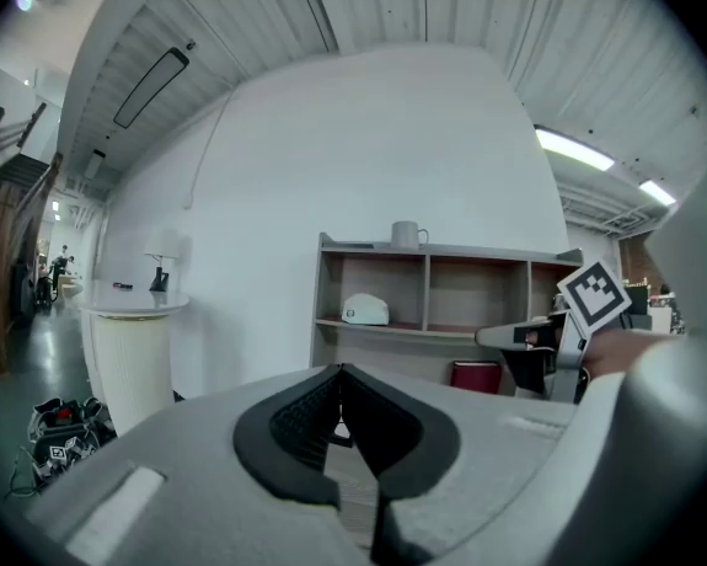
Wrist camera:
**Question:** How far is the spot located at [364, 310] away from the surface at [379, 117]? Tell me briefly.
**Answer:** That's roughly 33.9 in.

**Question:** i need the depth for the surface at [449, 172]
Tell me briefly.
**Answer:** Around 24.0 in.

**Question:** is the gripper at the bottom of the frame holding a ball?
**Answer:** No, there's no ball in the gripper.

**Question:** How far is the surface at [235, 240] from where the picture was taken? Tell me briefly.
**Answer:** Depth: 30.9 in.

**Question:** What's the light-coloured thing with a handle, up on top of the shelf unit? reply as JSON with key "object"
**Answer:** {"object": "mug"}

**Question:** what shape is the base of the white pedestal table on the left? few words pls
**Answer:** Cylindrical, like a column

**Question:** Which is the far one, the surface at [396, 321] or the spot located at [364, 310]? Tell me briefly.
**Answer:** That's the surface at [396, 321].

